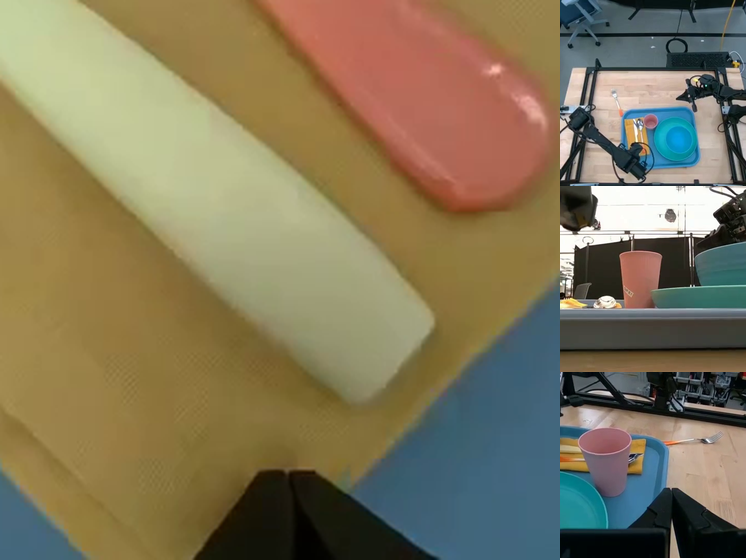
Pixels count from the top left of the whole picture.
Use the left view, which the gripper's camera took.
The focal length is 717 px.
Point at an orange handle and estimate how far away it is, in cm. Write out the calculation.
Pixel: (397, 75)
Edges: (348, 109), (445, 13)
Apparent size = sqrt((445 - 348)^2 + (109 - 13)^2) = 136 px
Actual size ≈ 1.9 cm
Depth = focal length * actual size / apparent size = 717 * 1.9 / 136 = 10.0 cm
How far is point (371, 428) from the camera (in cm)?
11.2
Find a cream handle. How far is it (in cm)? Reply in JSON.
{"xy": [166, 175], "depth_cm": 9.8}
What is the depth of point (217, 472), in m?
0.111
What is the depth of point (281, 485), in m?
0.099
